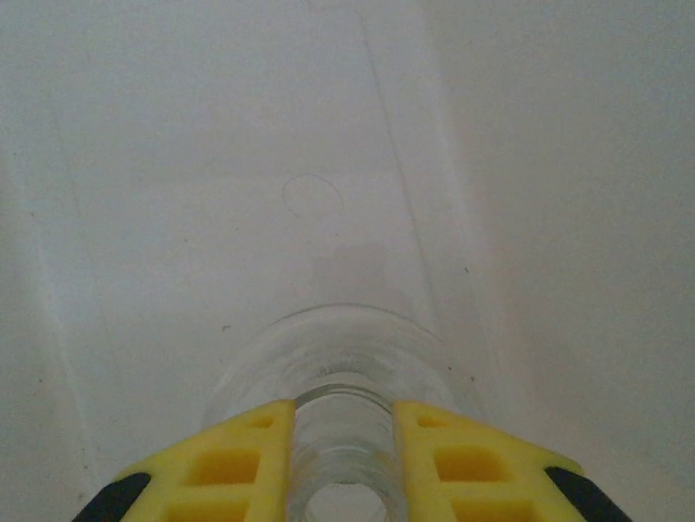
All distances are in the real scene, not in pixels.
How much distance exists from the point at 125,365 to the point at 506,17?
0.221 meters

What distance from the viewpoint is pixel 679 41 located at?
184mm

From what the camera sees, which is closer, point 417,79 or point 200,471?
point 200,471

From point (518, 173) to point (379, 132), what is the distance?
62 millimetres

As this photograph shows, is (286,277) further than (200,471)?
Yes

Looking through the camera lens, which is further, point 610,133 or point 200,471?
point 610,133

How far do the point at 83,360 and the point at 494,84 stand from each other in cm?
21.1

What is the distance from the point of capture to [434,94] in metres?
0.181

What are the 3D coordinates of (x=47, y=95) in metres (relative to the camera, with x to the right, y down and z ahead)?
(-0.125, -0.071, 0.179)

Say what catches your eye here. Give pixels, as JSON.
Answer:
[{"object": "light flask", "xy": [326, 344]}]

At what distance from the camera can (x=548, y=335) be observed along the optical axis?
181 mm

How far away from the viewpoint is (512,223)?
7.16 inches

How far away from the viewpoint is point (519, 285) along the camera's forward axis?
182 millimetres

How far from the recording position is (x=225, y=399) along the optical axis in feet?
0.571

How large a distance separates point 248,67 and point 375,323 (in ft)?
0.394

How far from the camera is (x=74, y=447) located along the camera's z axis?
0.174 meters

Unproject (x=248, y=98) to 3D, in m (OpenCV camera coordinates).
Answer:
(-0.039, -0.069, 0.180)

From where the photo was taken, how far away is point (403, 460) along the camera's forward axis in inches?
2.71
